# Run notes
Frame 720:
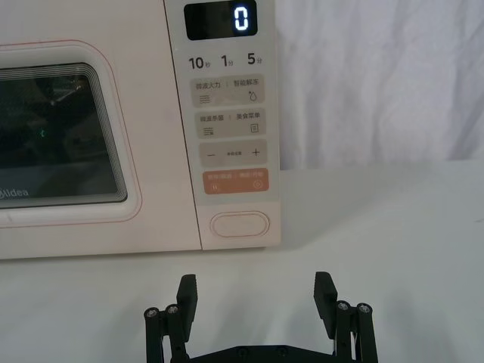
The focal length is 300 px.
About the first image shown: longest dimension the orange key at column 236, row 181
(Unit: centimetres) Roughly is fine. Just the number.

6

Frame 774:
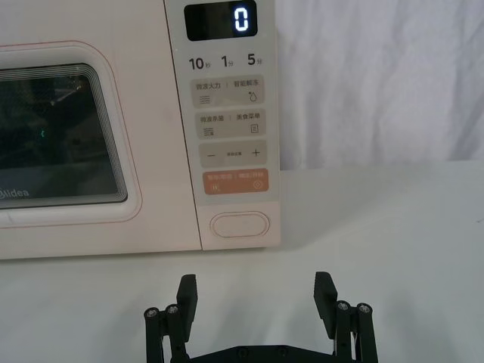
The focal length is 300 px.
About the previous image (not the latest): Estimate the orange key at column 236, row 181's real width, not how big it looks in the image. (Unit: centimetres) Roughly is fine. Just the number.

2

